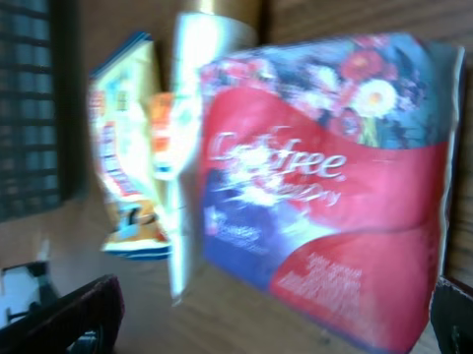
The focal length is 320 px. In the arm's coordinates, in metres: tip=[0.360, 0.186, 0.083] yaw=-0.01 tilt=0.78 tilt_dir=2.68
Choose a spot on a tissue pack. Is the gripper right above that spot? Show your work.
Tissue pack: at (326, 186)
Going straight down, the gripper lands at: (340, 258)
Gap right in the image ≈ -0.006 m
Gap up in the image ≈ 0.027 m
Image right, in the arm's axes = (cos(yaw), sin(yaw)) = (cos(-0.01), sin(-0.01)) = (1.000, -0.010)
Image up, in the arm's axes = (-sin(yaw), cos(yaw)) = (0.010, 1.000)
Move = gap right * image right + gap up * image up = -0.006 * (1.000, -0.010) + 0.027 * (0.010, 1.000) = (-0.006, 0.027) m
Target = tip + move = (0.360, 0.186) + (-0.006, 0.027) = (0.354, 0.213) m
Distance to move = sqrt((-0.006)^2 + 0.027^2) = 0.028 m
Lined up (within 0.02 m)? 0.028 >= 0.02, so no
